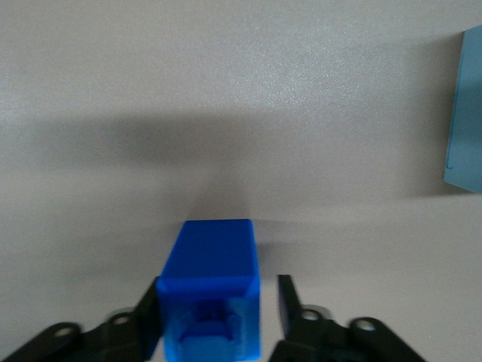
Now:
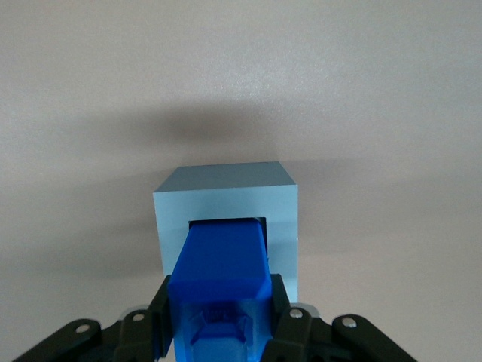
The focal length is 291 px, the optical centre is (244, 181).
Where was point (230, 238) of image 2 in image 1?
moved
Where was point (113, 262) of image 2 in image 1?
[335, 182]
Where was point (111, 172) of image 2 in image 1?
[368, 35]
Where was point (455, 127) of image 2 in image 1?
out of view
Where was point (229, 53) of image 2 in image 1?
out of view
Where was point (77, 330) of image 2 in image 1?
on the gripper
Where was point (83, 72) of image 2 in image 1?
out of view
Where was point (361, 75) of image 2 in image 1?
out of view
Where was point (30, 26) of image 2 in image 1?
out of view
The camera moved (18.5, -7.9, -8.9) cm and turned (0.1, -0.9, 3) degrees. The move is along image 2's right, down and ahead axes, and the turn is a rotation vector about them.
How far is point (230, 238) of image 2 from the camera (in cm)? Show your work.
Match in image 1: it moved, so can't triangulate
Depth by eye ~ 16.9 cm
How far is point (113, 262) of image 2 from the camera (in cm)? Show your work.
Match in image 1: (335, 182)
Lens distortion: small
Without the rotation = (335, 182) rotated by (-0.1, 0.9, -3) degrees = (340, 178)
Parallax in x = 340 - 113 = 227 px
Pixels from centre = 340 - 244 = 96 px
Depth = (focal length * move right - pixels from centre * move ahead) / parallax = (291 * 18.5 - 96 * (-8.9)) / 227 = (5383.5 - (-854.4)) / 227 = 6237.9 / 227 = 27.5 cm
